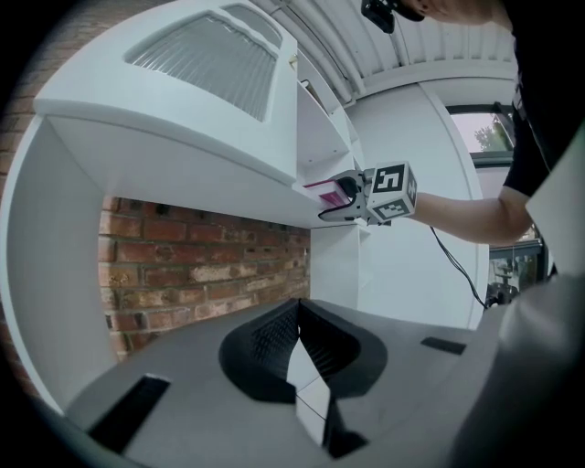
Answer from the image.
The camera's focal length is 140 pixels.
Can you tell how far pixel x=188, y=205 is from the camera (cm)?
That's 27.0 centimetres.
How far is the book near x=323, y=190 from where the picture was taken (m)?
Around 0.270 metres.
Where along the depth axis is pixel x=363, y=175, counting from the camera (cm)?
I'd estimate 24.1 centimetres.
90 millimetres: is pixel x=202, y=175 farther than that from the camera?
yep
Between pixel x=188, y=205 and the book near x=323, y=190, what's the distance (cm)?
About 30.3 centimetres, straight-line.
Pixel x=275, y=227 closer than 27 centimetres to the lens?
nope
